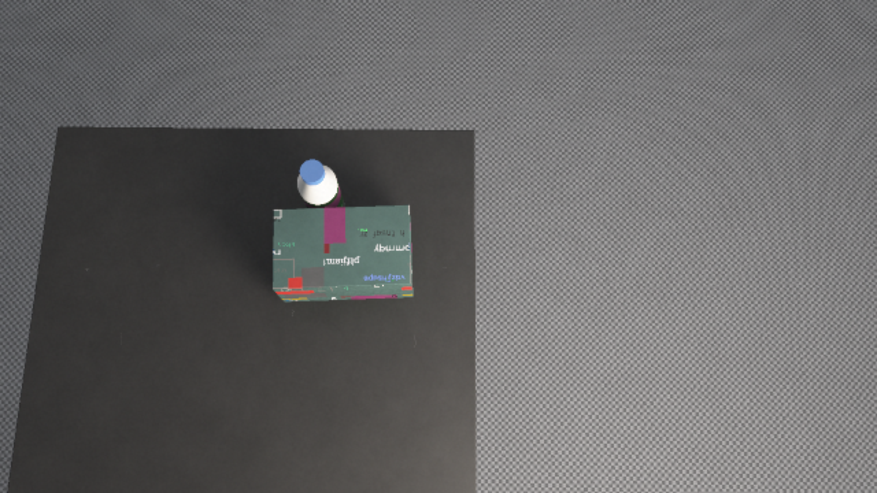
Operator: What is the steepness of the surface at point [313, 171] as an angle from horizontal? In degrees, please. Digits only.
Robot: 1
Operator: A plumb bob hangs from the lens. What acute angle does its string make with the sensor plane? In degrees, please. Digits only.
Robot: 75
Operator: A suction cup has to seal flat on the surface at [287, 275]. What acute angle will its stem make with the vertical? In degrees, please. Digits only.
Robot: 0
